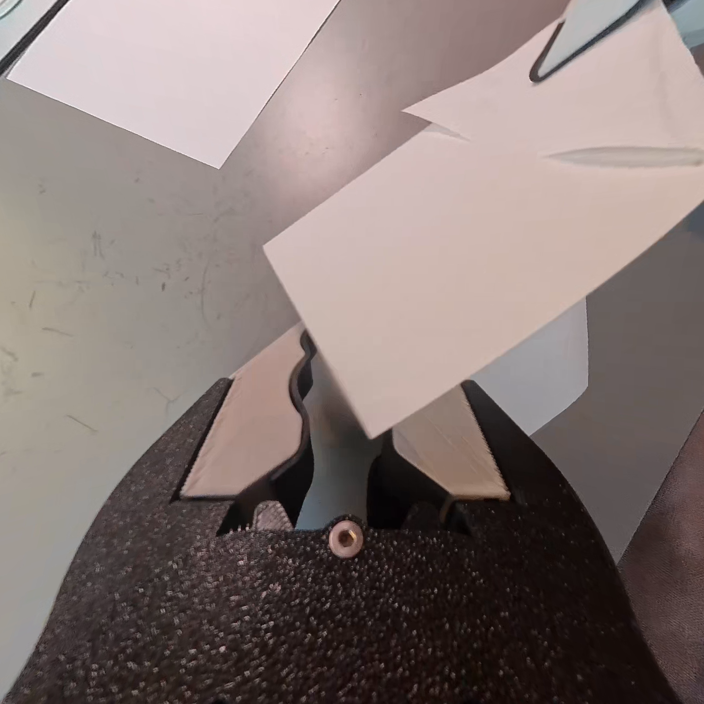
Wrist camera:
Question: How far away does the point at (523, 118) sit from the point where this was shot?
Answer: Approximately 11.5 cm

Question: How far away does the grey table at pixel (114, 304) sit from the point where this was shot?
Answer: Approximately 19.1 cm

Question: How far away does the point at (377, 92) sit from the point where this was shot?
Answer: Approximately 19.2 cm

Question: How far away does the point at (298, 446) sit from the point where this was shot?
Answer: Approximately 7.3 cm

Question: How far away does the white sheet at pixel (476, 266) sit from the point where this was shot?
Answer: Approximately 9.1 cm

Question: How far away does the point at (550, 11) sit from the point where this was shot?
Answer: Approximately 18.1 cm

